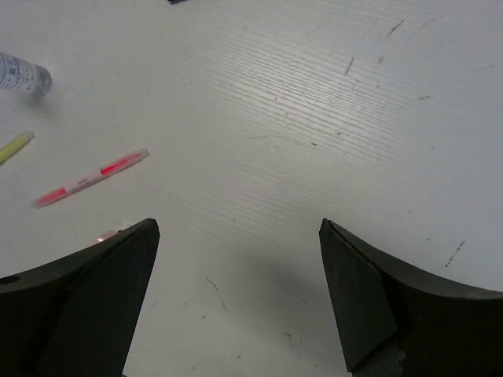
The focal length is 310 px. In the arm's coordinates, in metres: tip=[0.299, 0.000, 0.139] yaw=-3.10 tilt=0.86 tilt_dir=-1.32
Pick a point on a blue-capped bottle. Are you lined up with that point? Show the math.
Blue-capped bottle: at (23, 76)
Where the gripper would land if lowered straight down: (278, 204)
Offset right in the image ≈ -0.243 m
Offset up in the image ≈ 0.119 m
Image right, in the arm's axes = (cos(yaw), sin(yaw)) = (cos(-3.10), sin(-3.10)) = (-0.999, -0.042)
Image up, in the arm's axes = (-sin(yaw), cos(yaw)) = (0.042, -0.999)
Move = offset right · image right + offset up · image up = -0.243 · (-0.999, -0.042) + 0.119 · (0.042, -0.999) = (0.248, -0.109) m
New position = tip + move = (0.299, 0.000) + (0.248, -0.109) = (0.547, -0.109) m
Distance to move = √(0.248² + (-0.109)²) = 0.271 m
Lined up (within 0.02 m)? 0.271 ≥ 0.02, so no
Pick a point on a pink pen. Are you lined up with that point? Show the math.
Pink pen: at (137, 156)
Where the gripper would land if lowered straight down: (278, 204)
Offset right in the image ≈ -0.139 m
Offset up in the image ≈ 0.043 m
Image right, in the arm's axes = (cos(yaw), sin(yaw)) = (cos(-3.10), sin(-3.10)) = (-0.999, -0.042)
Image up, in the arm's axes = (-sin(yaw), cos(yaw)) = (0.042, -0.999)
Move = offset right · image right + offset up · image up = -0.139 · (-0.999, -0.042) + 0.043 · (0.042, -0.999) = (0.141, -0.037) m
New position = tip + move = (0.299, 0.000) + (0.141, -0.037) = (0.440, -0.037) m
Distance to move = √(0.141² + (-0.037)²) = 0.146 m
Lined up (within 0.02 m)? 0.146 ≥ 0.02, so no
